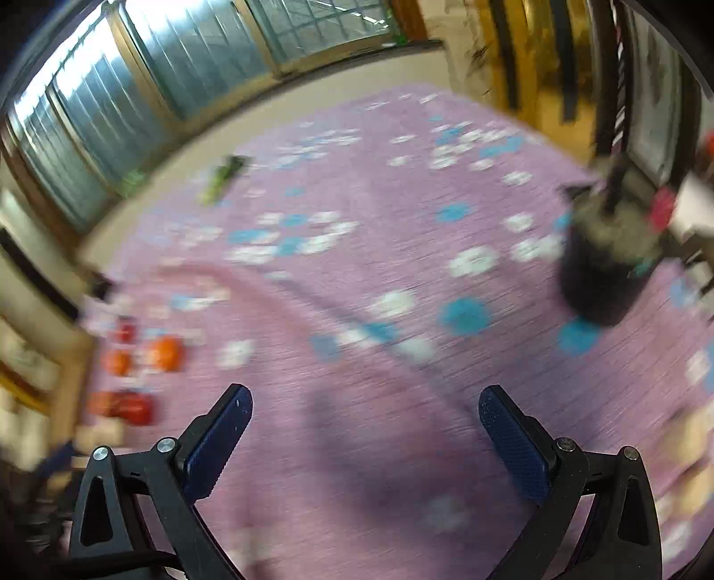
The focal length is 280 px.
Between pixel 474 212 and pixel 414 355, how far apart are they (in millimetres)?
122

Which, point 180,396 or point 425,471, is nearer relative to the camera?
point 425,471

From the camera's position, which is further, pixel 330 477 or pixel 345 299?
pixel 345 299

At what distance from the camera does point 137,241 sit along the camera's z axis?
1.718ft

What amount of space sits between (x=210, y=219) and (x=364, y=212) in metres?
0.27

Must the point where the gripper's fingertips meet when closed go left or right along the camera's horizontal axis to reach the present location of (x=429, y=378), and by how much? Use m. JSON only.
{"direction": "right", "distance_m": 0.032}

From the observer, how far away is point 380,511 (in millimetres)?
101

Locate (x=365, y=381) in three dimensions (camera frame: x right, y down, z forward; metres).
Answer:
(0.001, 0.039, 0.142)

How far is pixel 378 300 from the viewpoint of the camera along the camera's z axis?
0.560ft

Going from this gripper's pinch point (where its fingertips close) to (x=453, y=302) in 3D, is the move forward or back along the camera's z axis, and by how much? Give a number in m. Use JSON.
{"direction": "forward", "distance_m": 0.023}

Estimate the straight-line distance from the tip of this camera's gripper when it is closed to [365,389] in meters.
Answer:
0.01

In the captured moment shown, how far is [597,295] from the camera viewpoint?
9.2cm

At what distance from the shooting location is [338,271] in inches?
7.78

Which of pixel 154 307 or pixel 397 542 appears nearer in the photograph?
pixel 397 542

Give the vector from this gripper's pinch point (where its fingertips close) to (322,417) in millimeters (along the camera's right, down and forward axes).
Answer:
(-23, 22, 7)

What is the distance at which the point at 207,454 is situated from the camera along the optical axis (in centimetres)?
6.6

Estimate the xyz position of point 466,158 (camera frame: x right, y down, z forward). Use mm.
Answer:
(103, -150, 234)

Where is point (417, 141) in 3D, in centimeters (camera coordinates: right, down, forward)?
(6.5, -20.0, 28.4)

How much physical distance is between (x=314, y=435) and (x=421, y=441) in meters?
0.06

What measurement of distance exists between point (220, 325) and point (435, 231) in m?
0.19

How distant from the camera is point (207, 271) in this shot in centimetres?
22.8

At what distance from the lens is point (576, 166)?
0.18m

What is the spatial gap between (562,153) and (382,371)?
28.1cm

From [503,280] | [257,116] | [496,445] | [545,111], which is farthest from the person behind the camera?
[257,116]

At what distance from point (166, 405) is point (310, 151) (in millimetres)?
390

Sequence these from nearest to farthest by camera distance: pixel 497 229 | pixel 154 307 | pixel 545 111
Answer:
pixel 497 229
pixel 154 307
pixel 545 111

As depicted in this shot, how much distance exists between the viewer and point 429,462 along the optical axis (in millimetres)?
109
